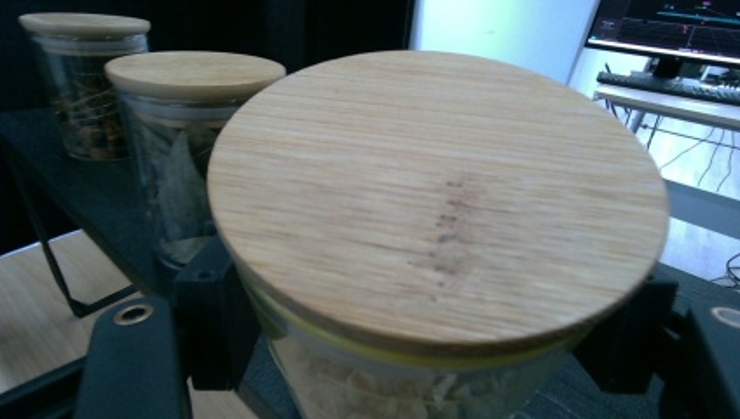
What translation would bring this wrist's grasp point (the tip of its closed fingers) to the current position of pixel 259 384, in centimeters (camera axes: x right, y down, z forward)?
(-4.6, 5.3, 1.5)

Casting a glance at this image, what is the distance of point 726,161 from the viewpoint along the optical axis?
1.676 m

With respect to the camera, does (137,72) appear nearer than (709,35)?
Yes

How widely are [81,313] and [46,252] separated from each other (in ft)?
0.279

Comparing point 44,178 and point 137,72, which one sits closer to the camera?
point 137,72

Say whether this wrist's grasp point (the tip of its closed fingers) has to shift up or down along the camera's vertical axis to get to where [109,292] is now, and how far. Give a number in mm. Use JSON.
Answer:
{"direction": "down", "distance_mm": 91}

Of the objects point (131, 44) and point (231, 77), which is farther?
point (131, 44)

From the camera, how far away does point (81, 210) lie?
20.6 cm

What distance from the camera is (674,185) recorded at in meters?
1.465

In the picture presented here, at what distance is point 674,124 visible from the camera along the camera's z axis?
1.588m

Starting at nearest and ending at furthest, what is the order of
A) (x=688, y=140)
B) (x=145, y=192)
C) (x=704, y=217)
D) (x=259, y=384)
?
1. (x=259, y=384)
2. (x=145, y=192)
3. (x=704, y=217)
4. (x=688, y=140)

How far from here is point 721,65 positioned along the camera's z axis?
1293mm

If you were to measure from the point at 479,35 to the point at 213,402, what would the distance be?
167.2cm

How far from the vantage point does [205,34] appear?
1271mm

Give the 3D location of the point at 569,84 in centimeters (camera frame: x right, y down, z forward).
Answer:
(80.6, -49.9, 151.5)

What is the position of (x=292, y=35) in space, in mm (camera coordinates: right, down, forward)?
(-311, -702, 1534)

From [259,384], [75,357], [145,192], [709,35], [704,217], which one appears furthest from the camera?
[704,217]

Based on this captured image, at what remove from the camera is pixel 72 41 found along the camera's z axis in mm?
222

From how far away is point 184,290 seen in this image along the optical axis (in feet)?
0.213

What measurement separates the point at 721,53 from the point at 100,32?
1.764 meters

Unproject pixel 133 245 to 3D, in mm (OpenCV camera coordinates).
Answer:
(-116, 18, 185)

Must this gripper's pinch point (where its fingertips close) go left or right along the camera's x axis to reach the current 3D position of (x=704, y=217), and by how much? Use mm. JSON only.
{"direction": "right", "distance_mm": 1276}

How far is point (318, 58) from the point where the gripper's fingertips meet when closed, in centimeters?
154.9

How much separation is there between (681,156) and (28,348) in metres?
2.179

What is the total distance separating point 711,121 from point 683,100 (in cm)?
15.6

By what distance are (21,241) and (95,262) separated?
923mm

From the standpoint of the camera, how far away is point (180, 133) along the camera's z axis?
140 mm
